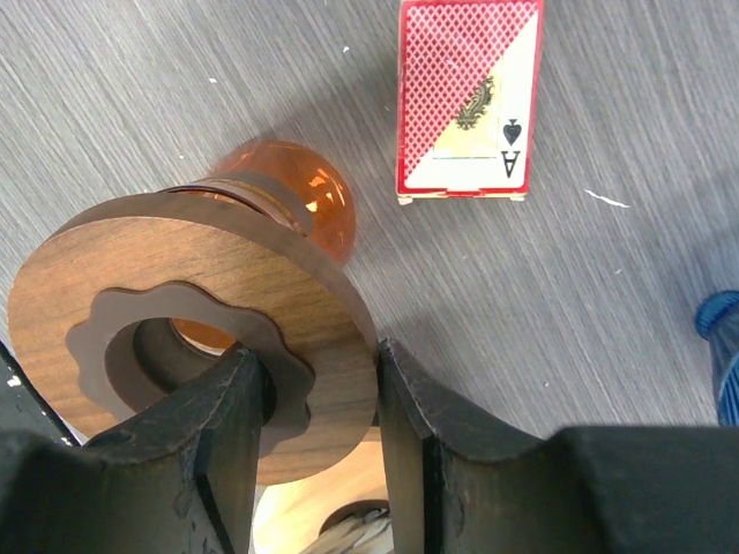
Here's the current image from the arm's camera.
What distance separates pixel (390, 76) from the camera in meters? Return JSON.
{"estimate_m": 0.261}
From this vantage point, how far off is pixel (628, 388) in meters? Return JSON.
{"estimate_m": 0.312}
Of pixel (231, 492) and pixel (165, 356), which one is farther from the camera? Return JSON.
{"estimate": "pixel (165, 356)"}
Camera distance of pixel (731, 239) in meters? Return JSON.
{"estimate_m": 0.283}
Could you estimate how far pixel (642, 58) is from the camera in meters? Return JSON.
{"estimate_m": 0.257}
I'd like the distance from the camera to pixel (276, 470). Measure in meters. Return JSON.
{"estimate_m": 0.150}
